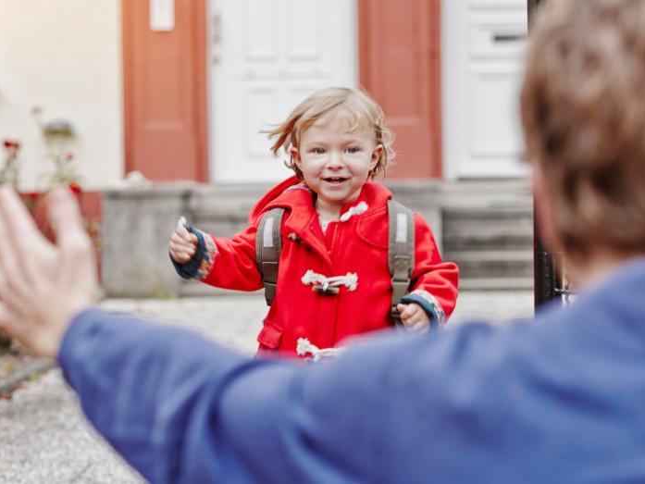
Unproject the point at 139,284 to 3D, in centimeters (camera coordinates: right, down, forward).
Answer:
(-145, 34, 815)

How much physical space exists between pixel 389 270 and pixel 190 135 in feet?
21.1

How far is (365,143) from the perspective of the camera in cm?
279

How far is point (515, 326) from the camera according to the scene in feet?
2.70

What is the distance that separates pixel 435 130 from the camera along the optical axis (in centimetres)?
892

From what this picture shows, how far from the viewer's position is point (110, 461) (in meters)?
3.79

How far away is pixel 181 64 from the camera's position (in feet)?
29.3

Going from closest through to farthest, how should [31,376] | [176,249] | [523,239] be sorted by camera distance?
[176,249], [31,376], [523,239]

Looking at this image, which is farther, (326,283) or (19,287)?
(326,283)

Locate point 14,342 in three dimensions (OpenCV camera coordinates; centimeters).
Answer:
(-175, 57, 588)

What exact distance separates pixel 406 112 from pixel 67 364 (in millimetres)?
8058

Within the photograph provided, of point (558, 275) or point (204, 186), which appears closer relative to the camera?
point (558, 275)

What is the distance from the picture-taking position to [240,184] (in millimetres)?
8980

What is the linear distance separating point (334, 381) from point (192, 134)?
8236mm

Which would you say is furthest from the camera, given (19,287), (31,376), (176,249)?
(31,376)

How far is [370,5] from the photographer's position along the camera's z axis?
346 inches

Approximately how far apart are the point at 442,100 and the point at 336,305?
658 centimetres

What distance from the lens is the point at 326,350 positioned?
8.55 feet

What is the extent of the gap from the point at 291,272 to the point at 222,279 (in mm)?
183

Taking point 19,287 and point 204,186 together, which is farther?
point 204,186

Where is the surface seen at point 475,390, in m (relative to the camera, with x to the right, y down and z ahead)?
(0.12, 0.11, 0.78)

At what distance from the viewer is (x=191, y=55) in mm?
8932

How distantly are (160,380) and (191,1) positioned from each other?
8395mm
